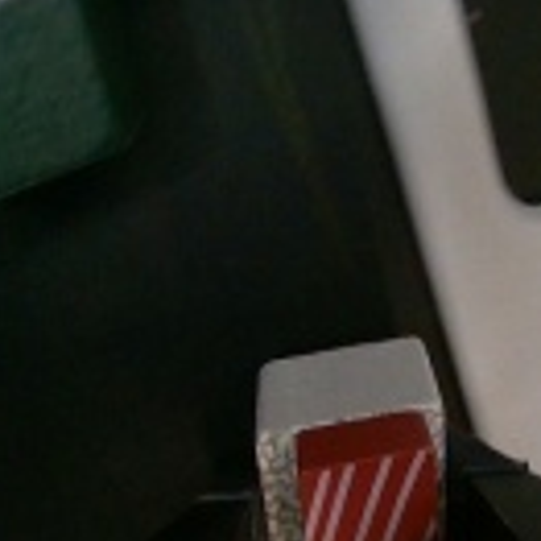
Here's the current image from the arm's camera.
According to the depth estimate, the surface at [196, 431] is 156 mm from the camera.
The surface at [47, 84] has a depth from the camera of 103 mm.
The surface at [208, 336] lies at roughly 150 mm from the camera.
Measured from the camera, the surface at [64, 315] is 147 mm away.
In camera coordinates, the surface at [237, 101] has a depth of 137 mm.
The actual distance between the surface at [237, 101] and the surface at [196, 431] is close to 60 mm.
